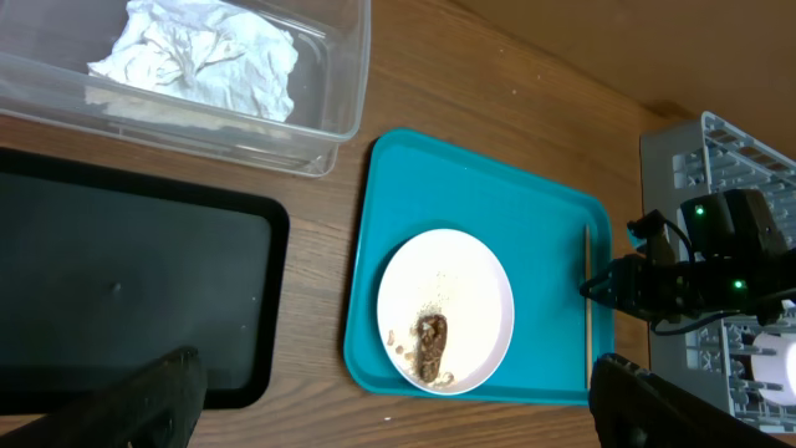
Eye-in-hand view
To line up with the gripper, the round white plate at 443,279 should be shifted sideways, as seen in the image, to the left.
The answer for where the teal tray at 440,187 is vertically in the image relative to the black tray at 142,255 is up.
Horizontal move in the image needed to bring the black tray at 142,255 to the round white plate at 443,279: right.
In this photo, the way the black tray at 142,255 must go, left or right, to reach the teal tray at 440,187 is right.
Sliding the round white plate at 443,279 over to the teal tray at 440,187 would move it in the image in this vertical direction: up.
